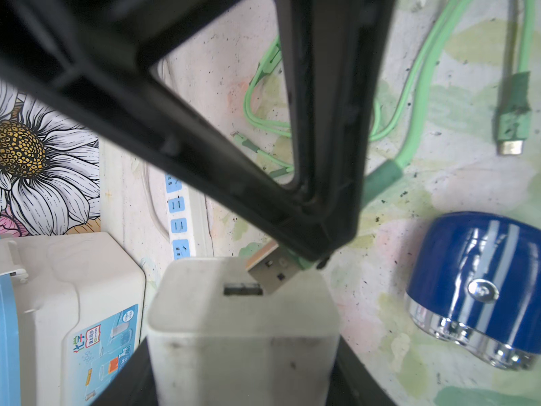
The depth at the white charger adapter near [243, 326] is 6.4 cm.
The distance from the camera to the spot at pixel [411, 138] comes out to 15.7 cm.
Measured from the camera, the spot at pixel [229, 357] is 6.4 cm away.
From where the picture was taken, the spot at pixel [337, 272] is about 19.9 cm away.
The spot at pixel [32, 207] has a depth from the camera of 42.3 cm.
